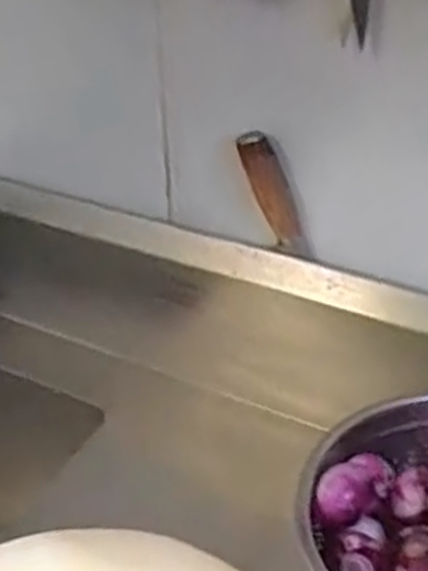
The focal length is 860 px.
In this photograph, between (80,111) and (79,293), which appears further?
(80,111)

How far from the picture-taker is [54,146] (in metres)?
1.319

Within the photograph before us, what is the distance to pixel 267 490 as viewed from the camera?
87.2 centimetres

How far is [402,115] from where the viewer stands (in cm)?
71.5

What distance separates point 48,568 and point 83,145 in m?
0.760

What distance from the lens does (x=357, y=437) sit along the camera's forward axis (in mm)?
723

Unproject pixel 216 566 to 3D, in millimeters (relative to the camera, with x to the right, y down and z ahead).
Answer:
(2, 210, 640)

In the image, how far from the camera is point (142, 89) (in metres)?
1.087

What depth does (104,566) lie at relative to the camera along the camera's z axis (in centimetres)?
64.1

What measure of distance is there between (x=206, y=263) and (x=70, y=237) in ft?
0.498

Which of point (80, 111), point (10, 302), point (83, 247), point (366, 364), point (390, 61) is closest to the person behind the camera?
point (390, 61)

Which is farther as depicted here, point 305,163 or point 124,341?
point 124,341

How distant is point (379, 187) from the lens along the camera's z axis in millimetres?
773

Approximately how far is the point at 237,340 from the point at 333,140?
225mm

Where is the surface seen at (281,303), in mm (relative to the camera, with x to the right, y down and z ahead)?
(64, 17, 805)

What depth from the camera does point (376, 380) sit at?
805 millimetres

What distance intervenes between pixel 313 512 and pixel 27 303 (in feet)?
1.540

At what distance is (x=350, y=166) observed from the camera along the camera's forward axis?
30.84 inches

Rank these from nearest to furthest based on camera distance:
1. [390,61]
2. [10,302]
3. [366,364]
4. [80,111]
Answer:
1. [390,61]
2. [366,364]
3. [10,302]
4. [80,111]

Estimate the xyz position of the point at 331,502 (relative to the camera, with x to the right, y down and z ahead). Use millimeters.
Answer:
(89, 165, 642)

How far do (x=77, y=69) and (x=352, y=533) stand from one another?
712 mm

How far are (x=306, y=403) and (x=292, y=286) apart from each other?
0.474ft

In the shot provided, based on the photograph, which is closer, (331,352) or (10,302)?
(331,352)
